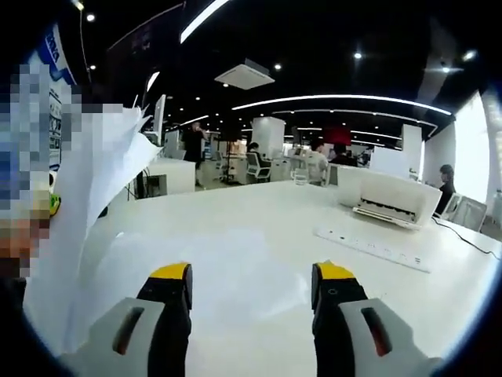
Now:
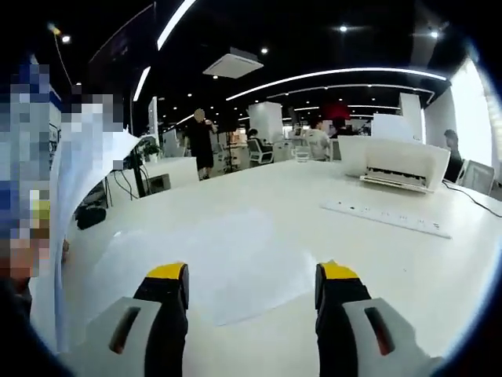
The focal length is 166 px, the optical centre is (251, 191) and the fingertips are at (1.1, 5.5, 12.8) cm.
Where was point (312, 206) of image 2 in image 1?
[305, 232]
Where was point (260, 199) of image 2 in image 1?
[259, 219]
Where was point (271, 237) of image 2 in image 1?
[268, 258]
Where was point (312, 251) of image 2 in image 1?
[302, 274]
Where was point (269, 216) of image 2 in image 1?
[267, 237]
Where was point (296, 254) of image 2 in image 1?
[289, 275]
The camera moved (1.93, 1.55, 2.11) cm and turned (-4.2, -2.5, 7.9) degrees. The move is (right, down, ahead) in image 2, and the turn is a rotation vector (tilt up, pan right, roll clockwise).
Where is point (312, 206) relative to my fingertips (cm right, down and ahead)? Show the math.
Same point in image 1: (305, 232)
Lens distortion: small
Without the rotation = (305, 232) rotated by (4.2, 2.5, -7.9) degrees = (317, 212)
Disparity in y = 212 − 206 = 6 px, too small to triangulate
Depth by eye ≈ 30.5 cm
Right of the camera ≈ 11.9 cm
Down from the camera ≈ 3.1 cm
Offset = (right, down, depth) − fingertips = (11.9, 3.1, 30.5) − (1.1, 5.5, 12.8) = (10.8, -2.4, 17.7) cm
Between the fingers? no
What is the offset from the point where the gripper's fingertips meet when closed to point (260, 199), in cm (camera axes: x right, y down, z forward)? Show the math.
Same point in image 1: (259, 219)
Lens distortion: small
Without the rotation = (259, 219) rotated by (4.2, 2.5, -7.9) degrees = (269, 205)
Disparity in x = 269 − 260 = 9 px, too small to triangulate
Depth by eye ≈ 36.4 cm
Right of the camera ≈ 2.1 cm
Down from the camera ≈ 1.9 cm
Offset = (right, down, depth) − fingertips = (2.1, 1.9, 36.4) − (1.1, 5.5, 12.8) = (1.0, -3.6, 23.6) cm
Between the fingers? no
